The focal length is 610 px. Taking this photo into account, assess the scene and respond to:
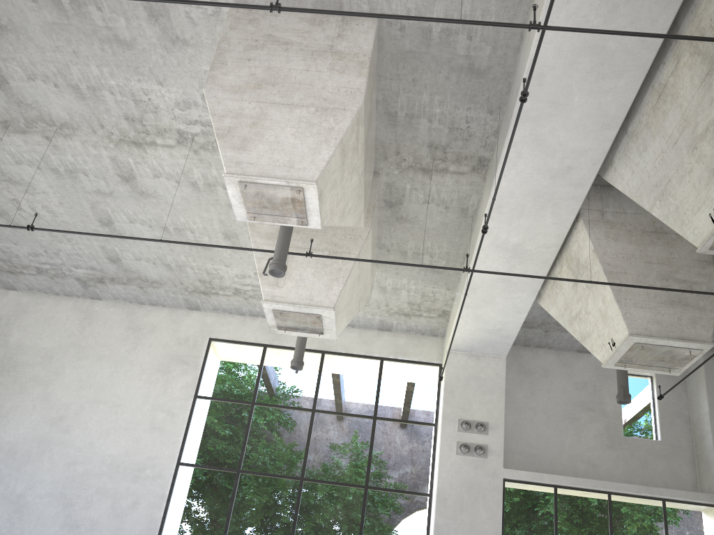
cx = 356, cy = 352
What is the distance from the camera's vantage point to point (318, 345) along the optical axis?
1552 cm

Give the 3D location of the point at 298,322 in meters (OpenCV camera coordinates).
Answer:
(-0.94, -0.49, 9.79)

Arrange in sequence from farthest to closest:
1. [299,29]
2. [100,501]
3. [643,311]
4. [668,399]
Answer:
[668,399], [100,501], [643,311], [299,29]

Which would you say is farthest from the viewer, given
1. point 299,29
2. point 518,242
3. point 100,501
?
point 100,501

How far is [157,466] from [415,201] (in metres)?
8.44

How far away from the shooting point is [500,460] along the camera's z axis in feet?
43.9

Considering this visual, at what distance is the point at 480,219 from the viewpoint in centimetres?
1055

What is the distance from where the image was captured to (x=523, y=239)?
10.4 m

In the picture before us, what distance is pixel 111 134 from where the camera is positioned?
10.5 meters

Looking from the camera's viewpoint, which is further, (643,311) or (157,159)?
(157,159)

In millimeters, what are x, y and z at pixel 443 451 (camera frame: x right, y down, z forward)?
(1913, 2172, 13498)

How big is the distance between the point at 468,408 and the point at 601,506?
832 inches

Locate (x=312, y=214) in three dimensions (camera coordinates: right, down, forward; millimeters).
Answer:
(-516, -1606, 7135)

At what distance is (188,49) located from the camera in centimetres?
870

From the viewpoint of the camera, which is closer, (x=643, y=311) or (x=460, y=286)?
(x=643, y=311)

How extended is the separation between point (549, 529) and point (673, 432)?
681 inches

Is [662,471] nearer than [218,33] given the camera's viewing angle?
No

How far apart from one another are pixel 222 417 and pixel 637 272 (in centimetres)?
2557

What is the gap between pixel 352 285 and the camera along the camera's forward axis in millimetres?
10056

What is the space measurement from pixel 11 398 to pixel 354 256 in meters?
10.3

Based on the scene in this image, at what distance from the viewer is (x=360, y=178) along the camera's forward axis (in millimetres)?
8214

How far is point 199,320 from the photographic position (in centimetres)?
1587

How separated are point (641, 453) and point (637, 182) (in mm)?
8131
